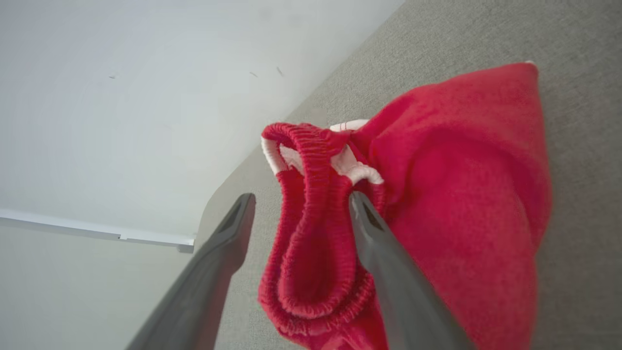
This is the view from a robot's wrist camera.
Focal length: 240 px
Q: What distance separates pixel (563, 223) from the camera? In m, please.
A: 0.095 meters
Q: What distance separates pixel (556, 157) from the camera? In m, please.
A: 0.102 meters
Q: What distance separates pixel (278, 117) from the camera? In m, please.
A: 0.485 meters
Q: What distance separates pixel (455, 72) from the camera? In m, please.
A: 0.160 meters
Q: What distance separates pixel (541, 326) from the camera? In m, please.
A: 0.092 meters
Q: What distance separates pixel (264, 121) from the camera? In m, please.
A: 0.491 meters
